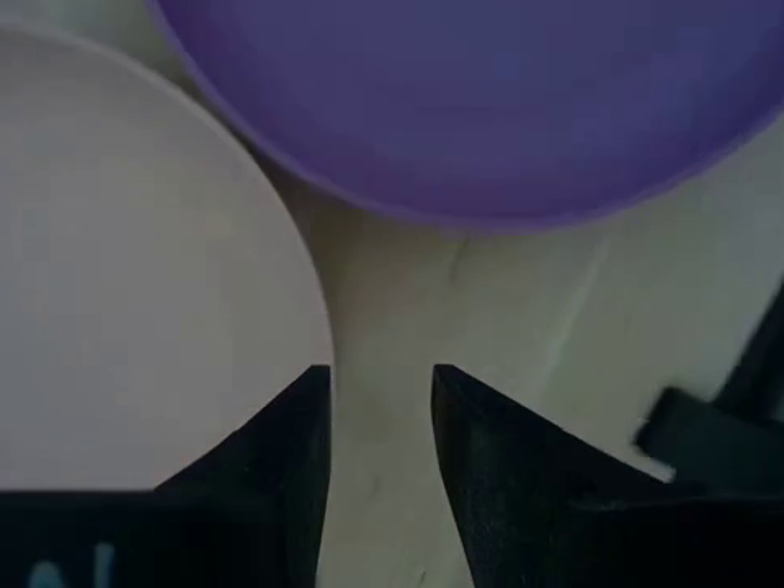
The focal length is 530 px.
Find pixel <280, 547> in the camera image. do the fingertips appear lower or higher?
In the camera image, the fingertips appear higher than pixel <280, 547>.
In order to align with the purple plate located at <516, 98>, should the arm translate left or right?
I'd say right.
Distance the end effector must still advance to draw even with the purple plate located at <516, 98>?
Looks like 7.6 cm.
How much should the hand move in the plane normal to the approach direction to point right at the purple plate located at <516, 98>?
Move 4.3 cm to the right and 5.8 cm up.
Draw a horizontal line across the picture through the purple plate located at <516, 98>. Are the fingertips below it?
Yes.
